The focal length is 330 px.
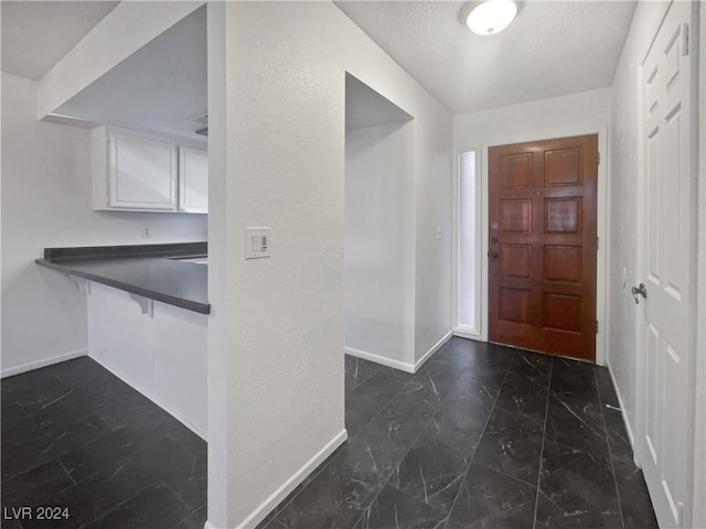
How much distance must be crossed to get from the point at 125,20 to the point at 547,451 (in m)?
3.14

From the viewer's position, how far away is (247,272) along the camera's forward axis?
1.25m

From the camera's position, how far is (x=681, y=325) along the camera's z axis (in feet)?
3.38

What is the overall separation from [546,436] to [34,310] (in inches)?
152

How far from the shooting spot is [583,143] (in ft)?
9.27

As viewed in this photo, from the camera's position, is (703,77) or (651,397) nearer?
(703,77)

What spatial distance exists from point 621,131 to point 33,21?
3681 mm

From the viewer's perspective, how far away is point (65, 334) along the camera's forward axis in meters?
2.85

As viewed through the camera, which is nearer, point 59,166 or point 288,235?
point 288,235

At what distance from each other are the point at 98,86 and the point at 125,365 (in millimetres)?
1908

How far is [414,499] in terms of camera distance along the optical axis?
1426 mm

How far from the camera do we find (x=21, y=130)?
8.39ft

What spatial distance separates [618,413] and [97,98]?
3954 mm

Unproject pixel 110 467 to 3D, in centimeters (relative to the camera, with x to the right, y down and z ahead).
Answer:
(-119, 100, 161)

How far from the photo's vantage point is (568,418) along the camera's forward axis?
6.61 ft

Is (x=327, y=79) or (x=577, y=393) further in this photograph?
(x=577, y=393)

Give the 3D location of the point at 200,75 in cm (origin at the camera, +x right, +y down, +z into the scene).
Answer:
(-88, -109, 188)

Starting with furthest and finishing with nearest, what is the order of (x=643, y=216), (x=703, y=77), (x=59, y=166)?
(x=59, y=166), (x=643, y=216), (x=703, y=77)

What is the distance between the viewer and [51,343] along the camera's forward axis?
2.77 m

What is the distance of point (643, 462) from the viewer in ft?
5.00

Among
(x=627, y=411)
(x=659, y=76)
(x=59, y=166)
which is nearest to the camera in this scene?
(x=659, y=76)

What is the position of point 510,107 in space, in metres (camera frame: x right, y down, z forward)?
(1.50, -1.50, 3.12)

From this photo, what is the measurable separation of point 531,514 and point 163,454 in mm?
1766
